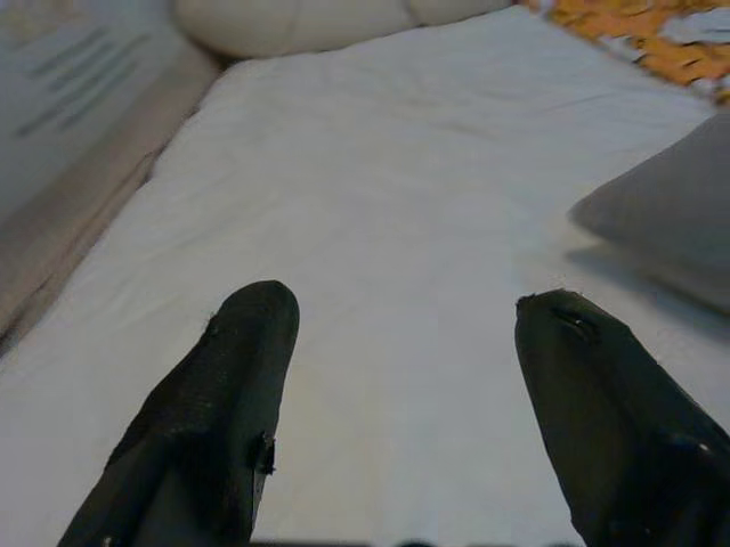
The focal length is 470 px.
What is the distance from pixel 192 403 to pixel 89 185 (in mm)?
628

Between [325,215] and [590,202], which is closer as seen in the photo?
[590,202]

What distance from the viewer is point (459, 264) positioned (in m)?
0.412

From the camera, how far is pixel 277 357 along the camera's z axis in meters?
0.088

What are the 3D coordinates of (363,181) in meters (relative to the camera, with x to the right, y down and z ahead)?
(-0.009, -0.115, 0.547)

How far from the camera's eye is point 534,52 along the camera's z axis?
0.803m

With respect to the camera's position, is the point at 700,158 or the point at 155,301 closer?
the point at 700,158

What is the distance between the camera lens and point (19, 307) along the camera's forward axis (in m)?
0.439

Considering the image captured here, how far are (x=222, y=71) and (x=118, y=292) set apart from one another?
2.389 ft

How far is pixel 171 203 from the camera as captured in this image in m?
0.572

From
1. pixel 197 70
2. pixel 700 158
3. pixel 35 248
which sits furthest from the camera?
pixel 197 70

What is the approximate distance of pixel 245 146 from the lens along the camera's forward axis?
0.678m

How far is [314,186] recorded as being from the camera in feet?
1.821

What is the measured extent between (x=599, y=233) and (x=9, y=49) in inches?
24.97

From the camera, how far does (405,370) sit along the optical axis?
1.096 ft

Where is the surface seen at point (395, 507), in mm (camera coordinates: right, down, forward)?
(14, 132, 269)

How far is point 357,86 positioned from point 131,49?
36.9 cm

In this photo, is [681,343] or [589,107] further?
[589,107]

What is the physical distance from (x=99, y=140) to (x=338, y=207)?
359 millimetres

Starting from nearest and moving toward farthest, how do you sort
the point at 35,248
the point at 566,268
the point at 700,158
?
the point at 700,158
the point at 566,268
the point at 35,248

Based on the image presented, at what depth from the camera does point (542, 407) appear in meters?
0.090

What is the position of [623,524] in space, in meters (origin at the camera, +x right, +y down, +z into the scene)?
(0.036, 0.035, 0.066)

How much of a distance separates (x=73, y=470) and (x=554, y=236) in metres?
0.419
